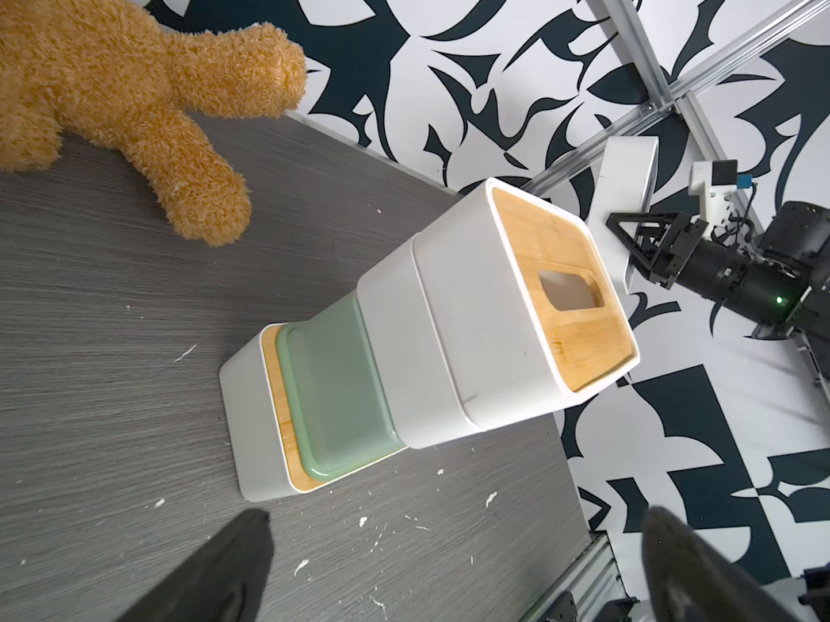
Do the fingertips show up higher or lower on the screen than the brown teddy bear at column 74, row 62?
Lower.

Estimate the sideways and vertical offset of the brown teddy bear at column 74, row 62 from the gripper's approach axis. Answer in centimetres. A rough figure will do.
Left by 29 centimetres, up by 12 centimetres.

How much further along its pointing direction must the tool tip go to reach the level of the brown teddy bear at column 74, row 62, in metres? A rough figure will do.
0.29 metres.

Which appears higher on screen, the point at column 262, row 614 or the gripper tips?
The gripper tips.

